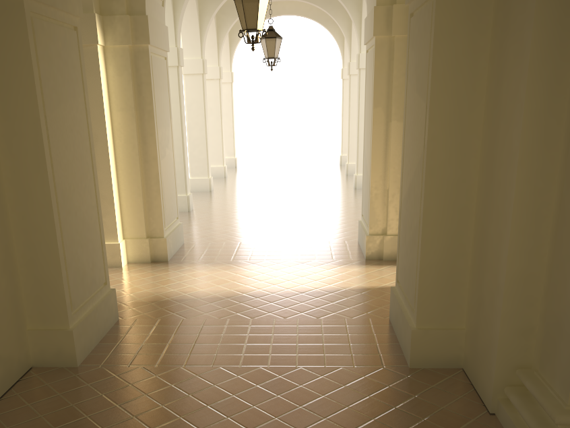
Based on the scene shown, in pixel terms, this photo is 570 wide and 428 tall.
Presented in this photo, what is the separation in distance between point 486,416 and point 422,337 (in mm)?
1107

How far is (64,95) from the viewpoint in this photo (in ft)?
20.7

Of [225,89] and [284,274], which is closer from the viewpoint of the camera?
[284,274]

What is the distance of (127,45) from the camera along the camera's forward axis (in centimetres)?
984

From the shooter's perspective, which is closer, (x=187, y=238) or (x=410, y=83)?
(x=410, y=83)

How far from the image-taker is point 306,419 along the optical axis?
16.2ft

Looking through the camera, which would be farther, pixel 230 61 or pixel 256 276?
pixel 230 61

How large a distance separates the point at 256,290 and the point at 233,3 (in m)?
16.0

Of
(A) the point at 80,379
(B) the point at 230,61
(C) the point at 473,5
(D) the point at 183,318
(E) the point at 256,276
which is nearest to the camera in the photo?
(C) the point at 473,5

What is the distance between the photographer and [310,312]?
303 inches

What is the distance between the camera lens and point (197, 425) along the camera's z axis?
4846 millimetres

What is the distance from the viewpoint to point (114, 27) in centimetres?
977

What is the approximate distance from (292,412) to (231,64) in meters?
22.8

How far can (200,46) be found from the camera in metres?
18.7

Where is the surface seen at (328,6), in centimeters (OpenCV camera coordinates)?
(150, -716, 2215)

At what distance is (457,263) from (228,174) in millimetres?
19104

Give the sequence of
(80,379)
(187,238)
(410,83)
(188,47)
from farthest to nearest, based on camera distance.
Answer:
(188,47), (187,238), (410,83), (80,379)

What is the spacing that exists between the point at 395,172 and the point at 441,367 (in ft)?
15.4

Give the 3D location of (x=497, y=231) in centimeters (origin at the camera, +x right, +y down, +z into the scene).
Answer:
(177, 16, 503)

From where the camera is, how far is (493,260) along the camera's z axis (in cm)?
511

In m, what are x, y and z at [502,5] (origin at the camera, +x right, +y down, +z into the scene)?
(1.75, -1.65, 5.16)

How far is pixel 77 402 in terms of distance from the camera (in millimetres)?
5274

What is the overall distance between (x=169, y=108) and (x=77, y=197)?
5.11m
